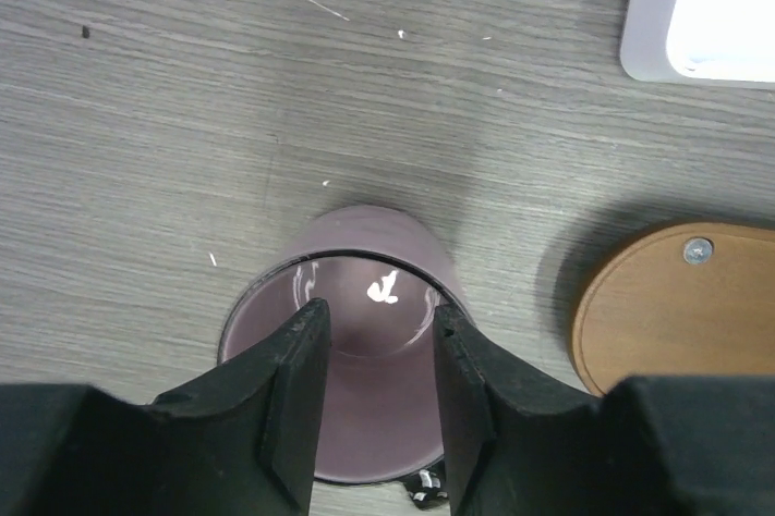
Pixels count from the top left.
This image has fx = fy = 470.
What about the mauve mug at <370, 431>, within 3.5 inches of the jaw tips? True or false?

True.

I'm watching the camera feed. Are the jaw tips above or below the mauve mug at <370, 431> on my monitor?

Above.

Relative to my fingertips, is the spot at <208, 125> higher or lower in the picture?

Higher.

